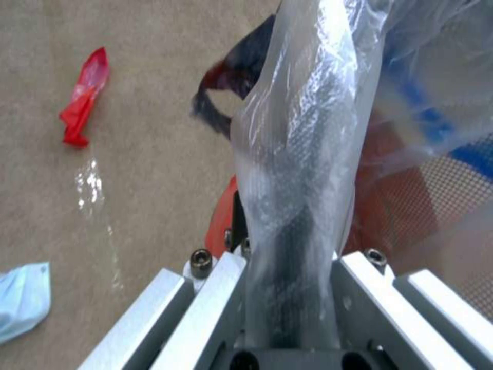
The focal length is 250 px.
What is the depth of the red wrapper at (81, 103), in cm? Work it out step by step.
Actual size ≈ 21.8 cm
Opposite edges: (69, 144), (99, 48)
Size in the image = √((99 - 69)² + (144 - 48)²) = 101 px
Distance from the camera = focal length · actual size / size in the image = 250 · 21.8 / 101 = 54.0 cm
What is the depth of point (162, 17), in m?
0.786
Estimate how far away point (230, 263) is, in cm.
8.9
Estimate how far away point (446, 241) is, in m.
0.186
